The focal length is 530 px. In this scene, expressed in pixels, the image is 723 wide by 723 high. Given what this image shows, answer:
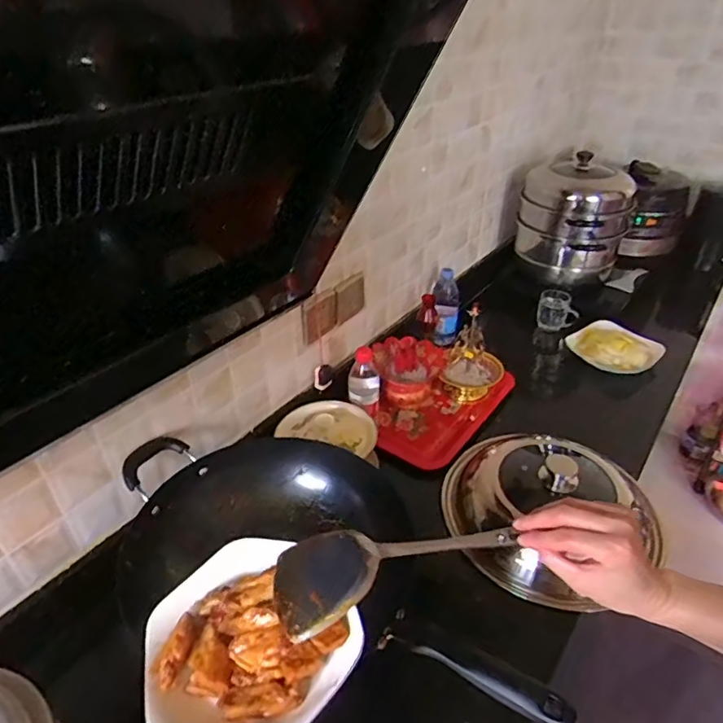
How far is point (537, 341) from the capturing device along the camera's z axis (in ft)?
4.981

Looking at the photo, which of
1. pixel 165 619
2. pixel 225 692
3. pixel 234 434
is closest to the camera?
pixel 225 692

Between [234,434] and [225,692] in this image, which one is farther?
[234,434]

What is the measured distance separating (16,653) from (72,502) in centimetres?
20.5

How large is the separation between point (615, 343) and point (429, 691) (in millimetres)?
951

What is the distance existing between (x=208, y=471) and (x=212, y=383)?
15.0 cm

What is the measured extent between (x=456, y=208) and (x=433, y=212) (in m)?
0.129

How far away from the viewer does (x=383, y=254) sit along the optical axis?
1164 millimetres

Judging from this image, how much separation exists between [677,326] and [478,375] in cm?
113.9

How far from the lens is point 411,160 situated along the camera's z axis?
1107 millimetres

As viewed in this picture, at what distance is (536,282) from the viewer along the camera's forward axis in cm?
161.4

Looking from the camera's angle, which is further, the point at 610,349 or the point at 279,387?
the point at 610,349

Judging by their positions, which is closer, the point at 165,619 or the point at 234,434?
the point at 165,619

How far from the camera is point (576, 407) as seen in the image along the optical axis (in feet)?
5.737

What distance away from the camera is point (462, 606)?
0.815m

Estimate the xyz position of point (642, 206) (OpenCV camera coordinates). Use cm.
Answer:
(86.2, -47.5, 162.6)

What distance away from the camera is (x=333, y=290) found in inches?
40.51

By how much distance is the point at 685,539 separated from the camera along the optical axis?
194.2 cm

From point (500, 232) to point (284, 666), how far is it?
1.437m

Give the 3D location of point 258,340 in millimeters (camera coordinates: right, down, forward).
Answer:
(-178, -36, 916)

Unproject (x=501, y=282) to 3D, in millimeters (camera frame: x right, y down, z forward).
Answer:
(439, -246, 1659)

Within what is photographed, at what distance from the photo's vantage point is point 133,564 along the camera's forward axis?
28.59 inches

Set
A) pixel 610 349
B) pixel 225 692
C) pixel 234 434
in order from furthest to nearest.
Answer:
1. pixel 610 349
2. pixel 234 434
3. pixel 225 692
